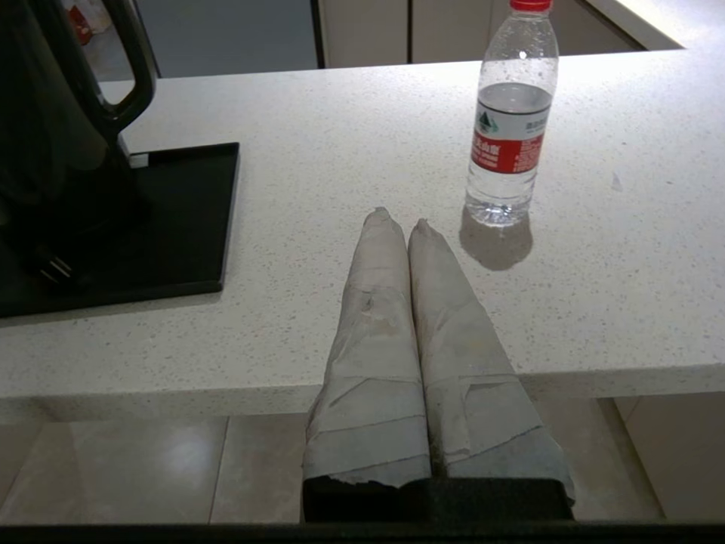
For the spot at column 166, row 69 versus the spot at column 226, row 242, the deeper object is the spot at column 166, row 69.
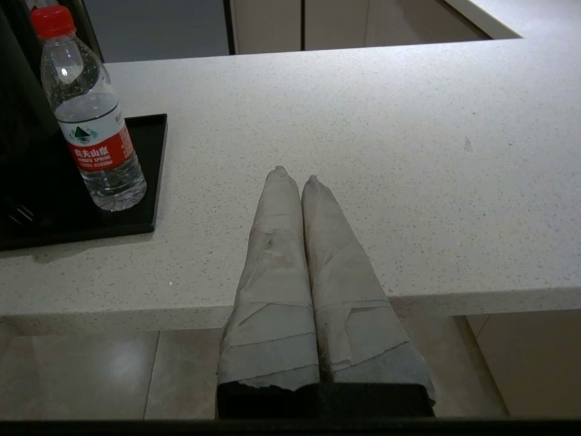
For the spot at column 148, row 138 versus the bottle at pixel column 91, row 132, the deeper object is the spot at column 148, row 138.
